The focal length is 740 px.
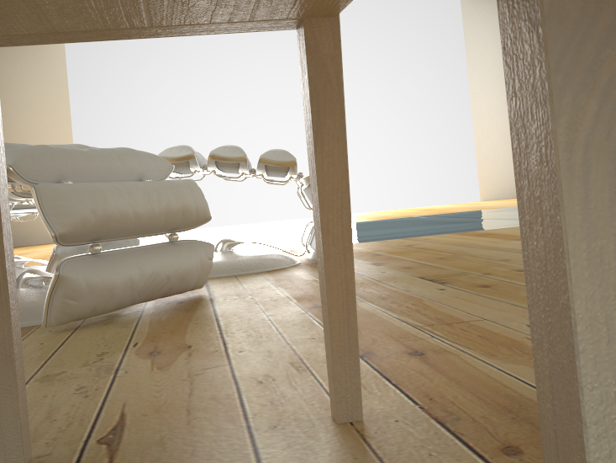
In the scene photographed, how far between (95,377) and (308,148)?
1.72ft

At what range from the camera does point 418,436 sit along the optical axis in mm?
684

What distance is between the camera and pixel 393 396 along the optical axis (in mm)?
819

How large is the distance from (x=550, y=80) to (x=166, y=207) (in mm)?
1526

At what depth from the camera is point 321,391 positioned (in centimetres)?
87

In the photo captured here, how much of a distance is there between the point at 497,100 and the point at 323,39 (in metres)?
8.49

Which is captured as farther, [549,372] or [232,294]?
[232,294]

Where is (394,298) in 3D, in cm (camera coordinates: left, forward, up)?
(-18, 155, -14)

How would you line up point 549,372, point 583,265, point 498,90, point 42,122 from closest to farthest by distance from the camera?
point 583,265 → point 549,372 → point 42,122 → point 498,90

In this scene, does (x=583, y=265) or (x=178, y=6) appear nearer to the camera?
(x=583, y=265)

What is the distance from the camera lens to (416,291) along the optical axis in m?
1.62

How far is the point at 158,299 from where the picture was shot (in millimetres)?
1917

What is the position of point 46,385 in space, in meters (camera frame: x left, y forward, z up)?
(0.36, 1.03, -0.21)

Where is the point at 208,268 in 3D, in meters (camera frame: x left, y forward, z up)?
(0.25, 1.91, -0.10)

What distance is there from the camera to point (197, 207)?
6.15 ft

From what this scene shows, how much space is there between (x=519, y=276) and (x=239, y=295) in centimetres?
66

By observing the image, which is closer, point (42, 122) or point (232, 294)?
point (232, 294)

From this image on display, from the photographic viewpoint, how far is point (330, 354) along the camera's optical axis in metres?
0.74

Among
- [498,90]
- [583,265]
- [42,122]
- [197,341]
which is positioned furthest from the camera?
[498,90]

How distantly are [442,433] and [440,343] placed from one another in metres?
0.39

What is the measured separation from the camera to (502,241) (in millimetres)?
2760

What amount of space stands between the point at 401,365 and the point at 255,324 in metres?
0.47

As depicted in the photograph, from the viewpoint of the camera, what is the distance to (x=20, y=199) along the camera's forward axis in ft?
8.17
